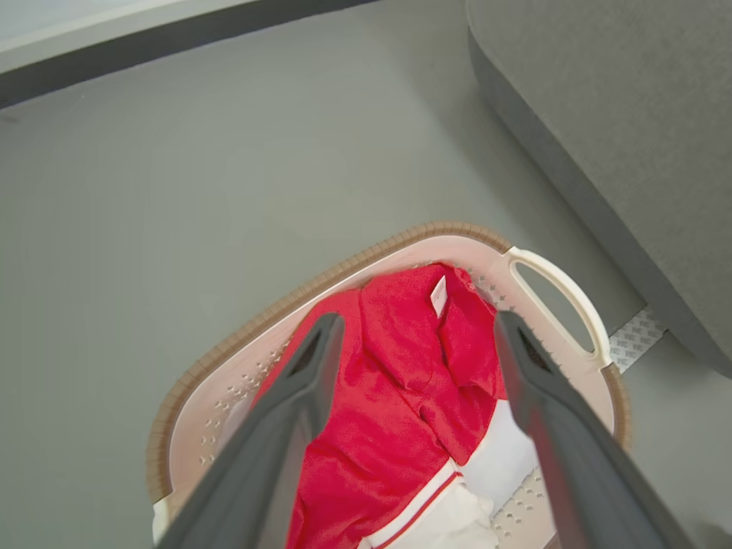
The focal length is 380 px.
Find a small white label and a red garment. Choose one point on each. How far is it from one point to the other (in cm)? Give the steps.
Small white label: pixel (439, 294), depth ~ 33.3 cm
Red garment: pixel (419, 383), depth ~ 28.1 cm
Offset across the image ~ 6.9 cm
Depth offset = 33.3 - 28.1 = 5.2 cm
Straight-line distance = sqrt(offset across the image**2 + depth offset**2) = sqrt(6.9**2 + 5.2**2) = 8.6 cm
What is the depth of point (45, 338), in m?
0.352
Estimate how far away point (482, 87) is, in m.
0.480
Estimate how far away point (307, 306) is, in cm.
27.4
